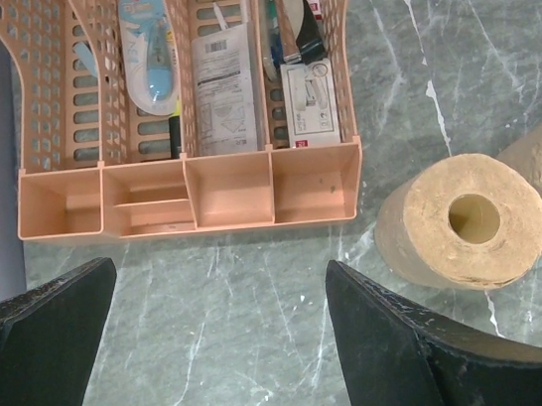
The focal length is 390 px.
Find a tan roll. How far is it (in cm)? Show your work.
Pixel: (486, 219)
Endpoints: (457, 287), (464, 155)
Size in pixels = sqrt((464 - 457)^2 + (287 - 155)^2) = 132 px
True size: about 11.0 cm
Distance from the camera = focal length * true size / size in pixels = 390 * 11.0 / 132 = 32.5 cm
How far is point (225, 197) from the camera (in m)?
0.418
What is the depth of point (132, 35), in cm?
45.1
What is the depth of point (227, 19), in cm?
47.1
